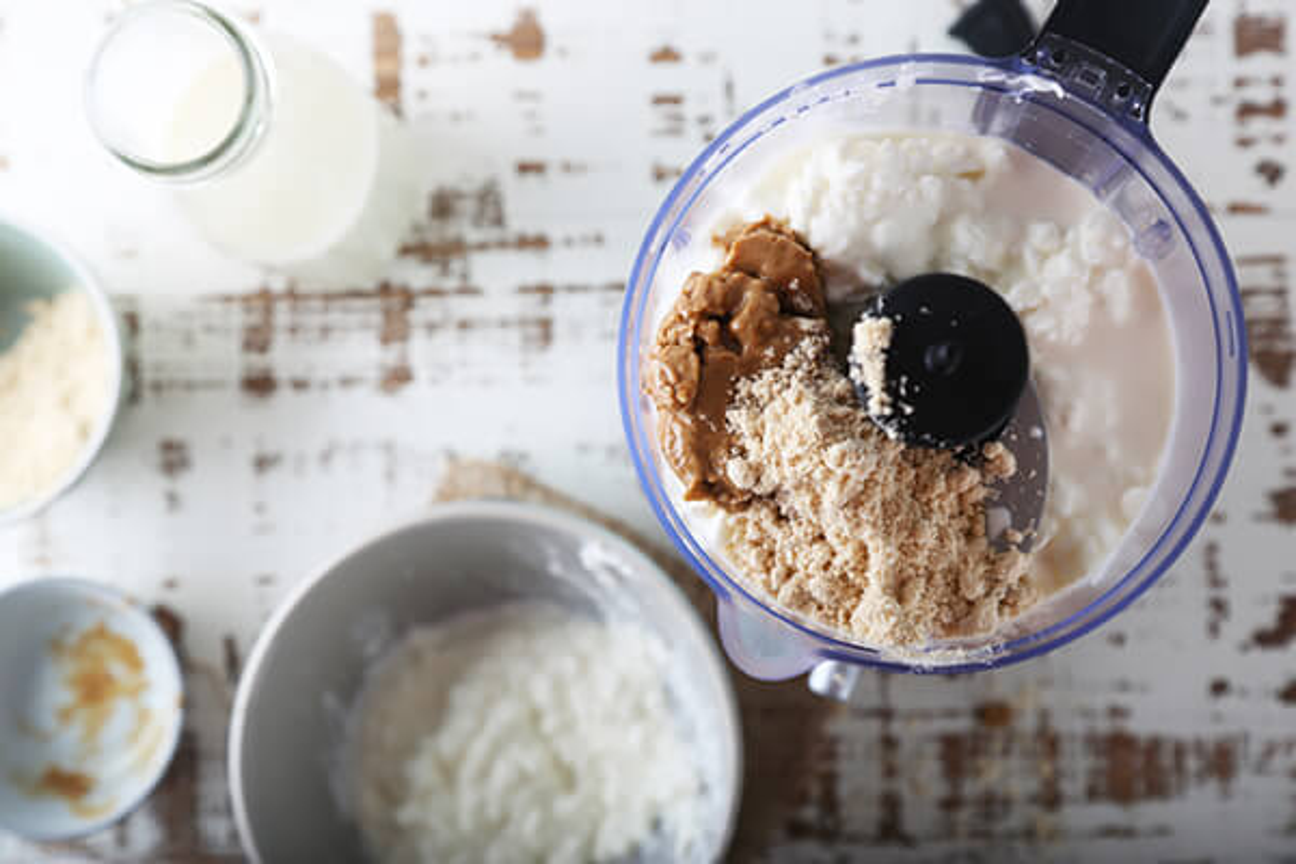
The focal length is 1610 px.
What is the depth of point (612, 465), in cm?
59.4
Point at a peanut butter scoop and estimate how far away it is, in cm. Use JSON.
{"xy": [729, 348], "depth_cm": 44.2}
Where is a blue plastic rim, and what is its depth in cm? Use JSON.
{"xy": [1132, 158], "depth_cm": 47.1}
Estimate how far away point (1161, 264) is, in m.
0.472
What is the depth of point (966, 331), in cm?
42.6
